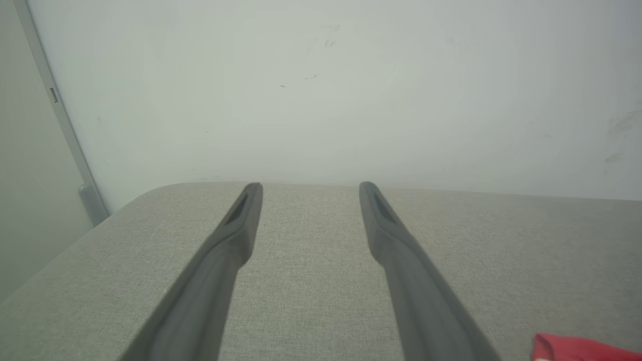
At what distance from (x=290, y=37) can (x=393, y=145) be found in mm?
352

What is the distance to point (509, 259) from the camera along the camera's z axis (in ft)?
0.946

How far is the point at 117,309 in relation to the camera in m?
0.234

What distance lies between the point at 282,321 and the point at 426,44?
0.571 meters

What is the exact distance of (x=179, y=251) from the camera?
0.999 ft

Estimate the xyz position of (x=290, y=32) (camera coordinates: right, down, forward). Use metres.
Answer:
(-0.065, -0.300, 0.529)

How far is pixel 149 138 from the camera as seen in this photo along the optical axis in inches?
26.31

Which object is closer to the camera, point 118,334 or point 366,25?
point 118,334

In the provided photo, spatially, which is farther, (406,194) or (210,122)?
(210,122)

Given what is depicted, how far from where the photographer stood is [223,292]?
6.6 centimetres

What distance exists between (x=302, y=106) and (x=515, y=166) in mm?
577

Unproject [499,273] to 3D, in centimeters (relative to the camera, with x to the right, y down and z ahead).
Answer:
(20.2, 11.5, 27.0)

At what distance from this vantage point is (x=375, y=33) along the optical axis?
0.520 metres

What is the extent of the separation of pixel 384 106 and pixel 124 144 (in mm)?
719

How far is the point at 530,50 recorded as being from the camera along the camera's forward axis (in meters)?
0.514

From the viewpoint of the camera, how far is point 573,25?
48.6cm

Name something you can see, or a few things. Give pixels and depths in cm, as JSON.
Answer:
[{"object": "garment", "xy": [577, 348], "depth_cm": 19.4}]
